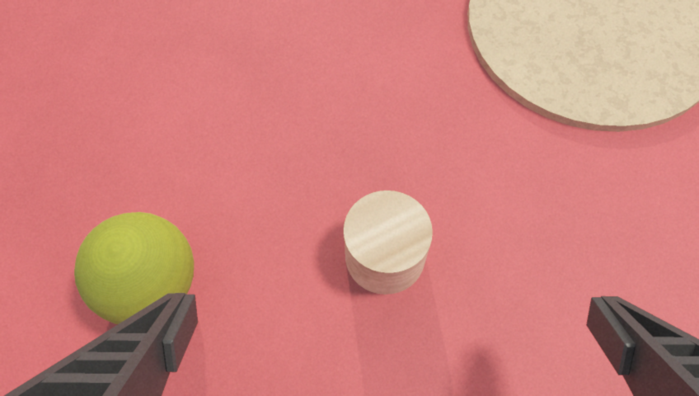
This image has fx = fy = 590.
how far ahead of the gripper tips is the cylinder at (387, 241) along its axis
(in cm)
3.6

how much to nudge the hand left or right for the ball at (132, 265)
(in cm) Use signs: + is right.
-7.0

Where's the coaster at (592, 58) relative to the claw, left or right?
right

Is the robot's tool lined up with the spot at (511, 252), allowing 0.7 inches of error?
no

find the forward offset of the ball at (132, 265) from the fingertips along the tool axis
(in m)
0.022

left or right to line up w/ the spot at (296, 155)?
left

